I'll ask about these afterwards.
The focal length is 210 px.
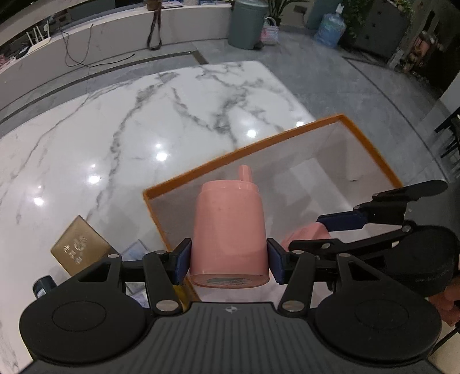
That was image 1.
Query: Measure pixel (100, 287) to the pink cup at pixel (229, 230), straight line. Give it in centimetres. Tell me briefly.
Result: About 8.2 cm.
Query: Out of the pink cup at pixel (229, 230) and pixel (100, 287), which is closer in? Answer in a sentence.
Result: The nearer one is pixel (100, 287).
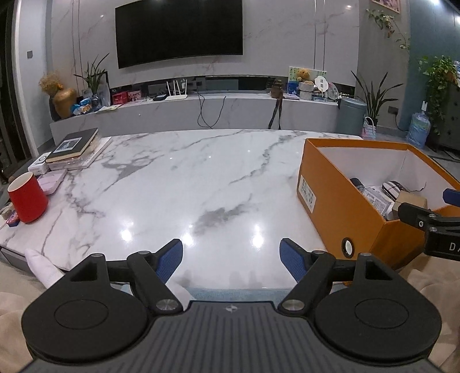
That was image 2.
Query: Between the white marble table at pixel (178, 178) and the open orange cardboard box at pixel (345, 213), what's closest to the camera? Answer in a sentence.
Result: The open orange cardboard box is nearer the lens.
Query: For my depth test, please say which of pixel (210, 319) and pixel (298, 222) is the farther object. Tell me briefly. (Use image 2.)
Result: Probably pixel (298, 222).
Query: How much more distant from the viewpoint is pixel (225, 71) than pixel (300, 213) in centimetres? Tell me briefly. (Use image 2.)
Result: Roughly 144.5 cm farther from the camera.
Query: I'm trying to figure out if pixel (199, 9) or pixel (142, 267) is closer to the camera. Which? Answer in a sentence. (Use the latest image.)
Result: Pixel (142, 267) is nearer.
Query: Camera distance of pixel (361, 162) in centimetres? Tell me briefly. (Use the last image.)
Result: About 38.1 cm from the camera.
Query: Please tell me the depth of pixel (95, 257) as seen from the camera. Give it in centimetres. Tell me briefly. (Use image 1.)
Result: 18.2 cm, roughly.
